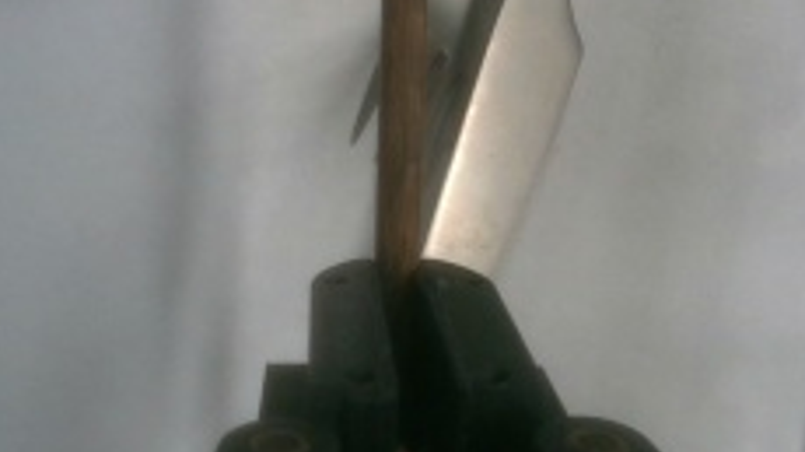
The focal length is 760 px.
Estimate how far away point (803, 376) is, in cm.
20.3
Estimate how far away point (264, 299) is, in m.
0.16
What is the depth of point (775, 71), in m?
0.19
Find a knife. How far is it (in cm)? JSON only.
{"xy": [516, 96], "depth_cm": 15.5}
